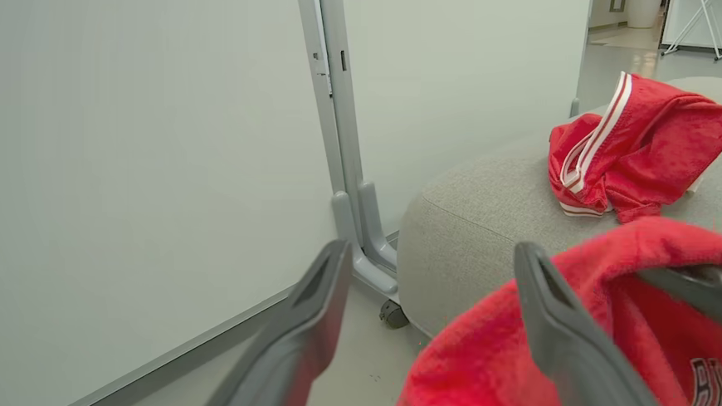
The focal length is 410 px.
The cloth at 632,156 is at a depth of 450 millimeters.
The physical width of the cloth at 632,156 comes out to 120 millimeters.
